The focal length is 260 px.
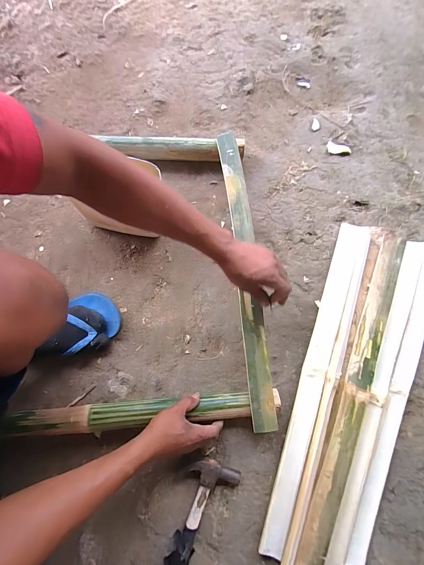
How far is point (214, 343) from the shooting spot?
539mm

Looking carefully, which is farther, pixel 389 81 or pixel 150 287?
pixel 389 81

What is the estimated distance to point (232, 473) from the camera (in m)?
0.457

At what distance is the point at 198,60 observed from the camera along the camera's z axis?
72.2cm

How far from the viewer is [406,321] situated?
1.665 ft

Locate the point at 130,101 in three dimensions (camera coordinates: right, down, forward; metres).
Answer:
(-0.220, -0.479, 0.691)

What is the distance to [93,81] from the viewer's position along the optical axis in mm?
714

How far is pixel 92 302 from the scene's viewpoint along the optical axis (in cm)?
54.1

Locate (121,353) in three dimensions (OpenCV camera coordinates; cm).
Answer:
(-19.4, 15.1, 53.6)

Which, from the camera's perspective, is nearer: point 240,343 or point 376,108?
point 240,343

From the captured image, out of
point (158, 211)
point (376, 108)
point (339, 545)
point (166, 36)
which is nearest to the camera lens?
point (158, 211)

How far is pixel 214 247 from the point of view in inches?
15.60

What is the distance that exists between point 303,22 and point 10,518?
3.919ft

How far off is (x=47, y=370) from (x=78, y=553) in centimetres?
33.6

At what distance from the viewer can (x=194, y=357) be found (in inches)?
20.94

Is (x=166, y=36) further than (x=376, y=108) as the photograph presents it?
Yes

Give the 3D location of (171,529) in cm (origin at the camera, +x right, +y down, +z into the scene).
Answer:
(-7.5, 44.7, 45.4)

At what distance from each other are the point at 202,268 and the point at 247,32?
0.693 metres

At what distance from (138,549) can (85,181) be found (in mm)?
621

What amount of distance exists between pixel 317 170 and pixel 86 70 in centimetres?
69.1

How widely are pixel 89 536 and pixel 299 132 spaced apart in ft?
3.192

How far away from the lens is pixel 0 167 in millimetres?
204

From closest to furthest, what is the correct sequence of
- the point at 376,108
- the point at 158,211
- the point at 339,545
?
the point at 158,211
the point at 339,545
the point at 376,108
